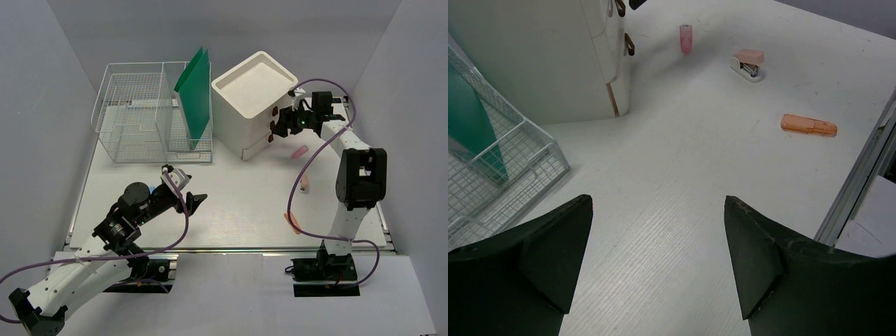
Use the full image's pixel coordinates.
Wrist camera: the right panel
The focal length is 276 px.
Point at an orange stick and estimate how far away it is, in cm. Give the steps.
Location: (809, 125)
Opposite edges: (781, 121), (836, 131)
Span in the image = √((836 − 781)² + (131 − 121)²) = 56 px
Real span ≈ 8.6 cm
Depth = focal length × real span / span in the image = 276 × 8.6 / 56 = 42.4 cm
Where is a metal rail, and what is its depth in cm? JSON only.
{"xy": [861, 175], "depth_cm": 40.0}
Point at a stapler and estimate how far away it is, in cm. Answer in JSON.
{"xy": [749, 63], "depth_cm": 48.7}
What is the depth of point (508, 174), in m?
0.431
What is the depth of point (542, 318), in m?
0.092
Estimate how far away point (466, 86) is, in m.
0.462
